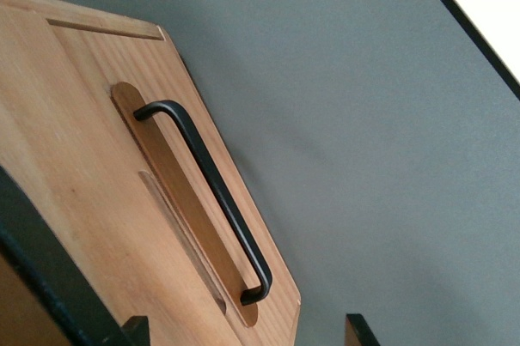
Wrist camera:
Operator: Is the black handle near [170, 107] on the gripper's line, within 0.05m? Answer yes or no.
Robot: No
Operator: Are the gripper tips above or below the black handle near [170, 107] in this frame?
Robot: Below
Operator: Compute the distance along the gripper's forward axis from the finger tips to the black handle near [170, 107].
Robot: ~0.078m
